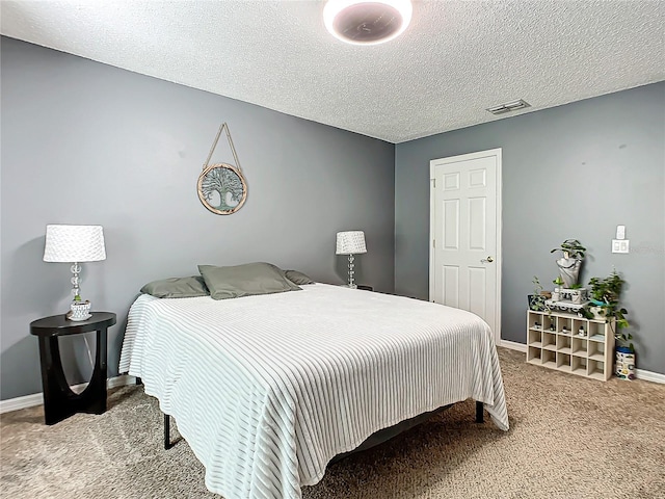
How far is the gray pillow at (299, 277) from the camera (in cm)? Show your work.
Edge pixels: (284, 270), (314, 283)
Real size: about 30.5 cm
Size in the image = sqrt((314 - 284)^2 + (283 - 270)^2) = 33 px
Focal length: about 370 px
Distance = focal length * real size / size in the image = 370 * 30.5 / 33 = 342.0 cm
